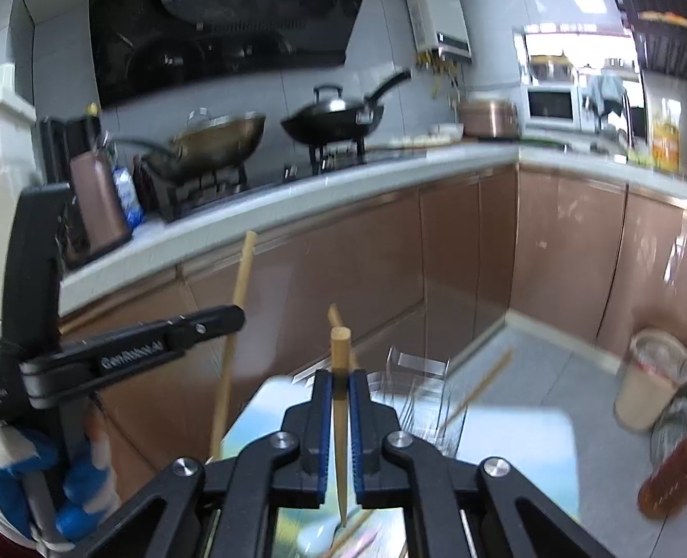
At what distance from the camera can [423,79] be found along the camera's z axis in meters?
1.351

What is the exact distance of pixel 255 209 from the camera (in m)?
0.514

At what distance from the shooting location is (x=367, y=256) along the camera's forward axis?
0.702 m

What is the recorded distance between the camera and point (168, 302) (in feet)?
1.546

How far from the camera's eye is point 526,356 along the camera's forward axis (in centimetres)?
114.4

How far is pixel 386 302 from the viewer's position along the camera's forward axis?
0.783 meters

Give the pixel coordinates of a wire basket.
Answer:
(423, 401)

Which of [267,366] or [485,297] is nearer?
[267,366]

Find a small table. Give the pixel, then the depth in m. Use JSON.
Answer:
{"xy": [551, 441], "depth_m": 0.375}

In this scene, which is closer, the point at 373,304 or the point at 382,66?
the point at 373,304

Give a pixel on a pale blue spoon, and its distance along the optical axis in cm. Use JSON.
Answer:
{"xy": [316, 534], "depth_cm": 30.9}

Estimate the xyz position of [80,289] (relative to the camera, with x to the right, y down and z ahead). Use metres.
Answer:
(-0.408, 0.010, 0.363)

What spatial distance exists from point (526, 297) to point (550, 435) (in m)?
0.963

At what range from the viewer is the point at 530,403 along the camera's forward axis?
932mm

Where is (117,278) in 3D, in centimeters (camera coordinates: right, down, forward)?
(-35.3, -0.5, 40.1)

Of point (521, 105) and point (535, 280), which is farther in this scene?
point (521, 105)

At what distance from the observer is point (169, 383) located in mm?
503

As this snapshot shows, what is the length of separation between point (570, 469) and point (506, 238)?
94.0 cm

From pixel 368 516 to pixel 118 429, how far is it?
493 mm

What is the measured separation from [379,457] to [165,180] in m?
0.782
